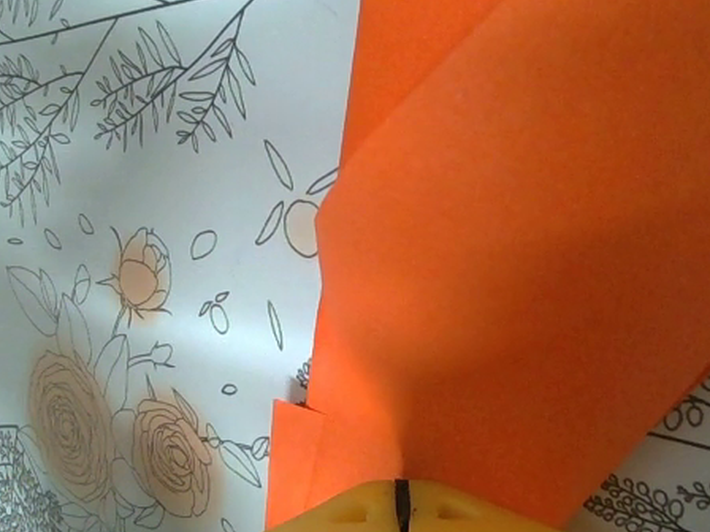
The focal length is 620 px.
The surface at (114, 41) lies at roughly twelve centimetres from the camera.
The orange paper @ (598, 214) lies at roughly seven centimetres from the camera.
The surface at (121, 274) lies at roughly thirteen centimetres from the camera.
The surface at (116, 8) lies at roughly twelve centimetres from the camera.
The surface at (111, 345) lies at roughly fourteen centimetres from the camera.
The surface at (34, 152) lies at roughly fifteen centimetres from the camera.
